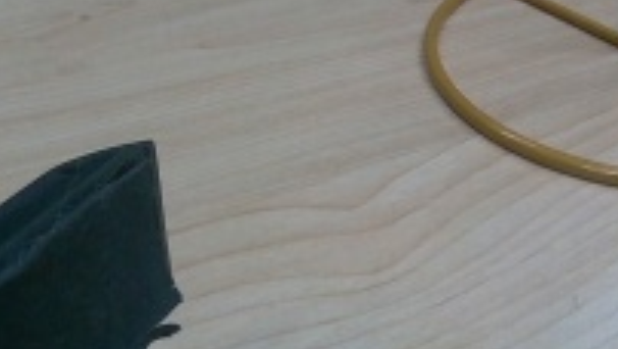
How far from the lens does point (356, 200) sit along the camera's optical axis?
194mm

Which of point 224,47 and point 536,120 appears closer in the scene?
point 536,120

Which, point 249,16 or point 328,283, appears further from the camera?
point 249,16

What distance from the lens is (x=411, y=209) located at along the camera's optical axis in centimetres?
18.8

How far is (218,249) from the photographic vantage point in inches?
7.32

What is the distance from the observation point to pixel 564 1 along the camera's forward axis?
0.888ft

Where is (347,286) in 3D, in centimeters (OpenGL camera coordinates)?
(1.0, -2.8, -17.0)

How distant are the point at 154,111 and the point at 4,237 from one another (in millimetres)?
171

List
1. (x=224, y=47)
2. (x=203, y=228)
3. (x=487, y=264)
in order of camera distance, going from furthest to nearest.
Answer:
1. (x=224, y=47)
2. (x=203, y=228)
3. (x=487, y=264)

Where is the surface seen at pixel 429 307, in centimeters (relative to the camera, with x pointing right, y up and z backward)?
(3.0, -3.3, -16.2)

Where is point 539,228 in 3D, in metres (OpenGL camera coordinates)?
(0.064, -0.015, -0.177)

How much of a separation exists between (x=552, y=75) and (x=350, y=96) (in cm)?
7.4

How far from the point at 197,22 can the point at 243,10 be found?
0.065ft

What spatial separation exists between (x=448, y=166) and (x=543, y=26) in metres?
0.098

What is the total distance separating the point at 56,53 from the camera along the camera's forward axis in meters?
0.275

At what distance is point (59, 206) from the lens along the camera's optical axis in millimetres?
76

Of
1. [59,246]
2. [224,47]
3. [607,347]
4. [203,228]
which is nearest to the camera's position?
[59,246]

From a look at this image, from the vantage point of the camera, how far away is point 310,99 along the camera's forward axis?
23.5 centimetres

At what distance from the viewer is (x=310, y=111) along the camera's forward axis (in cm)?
22.9

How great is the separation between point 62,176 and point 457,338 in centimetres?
10.2

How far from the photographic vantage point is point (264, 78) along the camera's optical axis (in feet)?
0.812

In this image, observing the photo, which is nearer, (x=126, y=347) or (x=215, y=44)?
(x=126, y=347)
